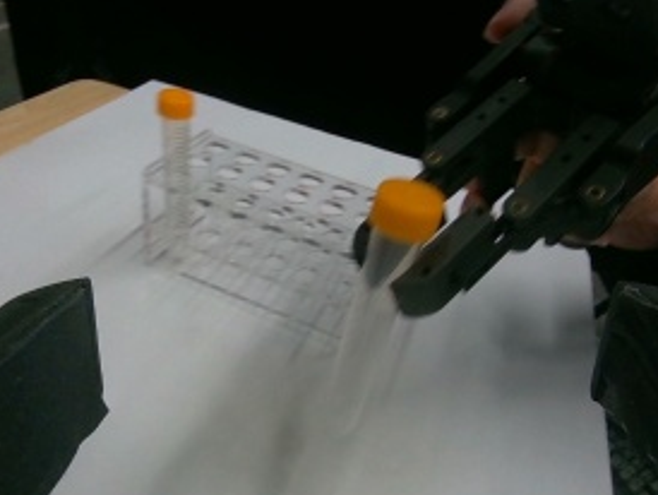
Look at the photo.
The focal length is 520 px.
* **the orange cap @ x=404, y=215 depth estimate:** 15.3 cm
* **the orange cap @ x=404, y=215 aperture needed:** 2.1 cm
